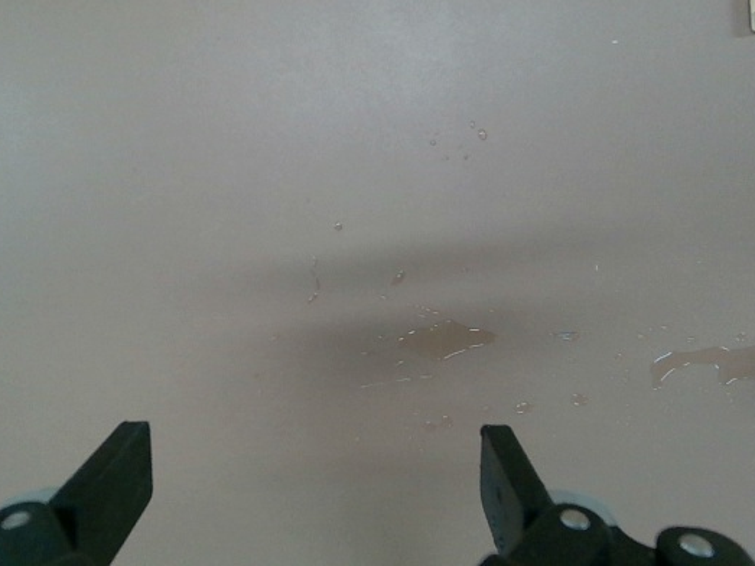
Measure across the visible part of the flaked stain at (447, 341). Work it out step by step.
True span ≈ 3.6 cm
Endpoints: (442, 321), (452, 355)
Span in pixels = sqrt((452 - 442)^2 + (355 - 321)^2) = 35 px
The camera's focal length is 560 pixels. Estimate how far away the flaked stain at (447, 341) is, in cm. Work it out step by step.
Distance from the camera = focal length * true span / span in pixels = 560 * 3.6 / 35 = 57.6 cm
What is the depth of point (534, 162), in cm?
50.6
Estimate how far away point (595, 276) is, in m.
0.52
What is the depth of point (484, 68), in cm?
49.7
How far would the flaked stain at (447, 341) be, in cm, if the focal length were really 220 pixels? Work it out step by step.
Distance from the camera = focal length * true span / span in pixels = 220 * 3.6 / 35 = 22.6 cm
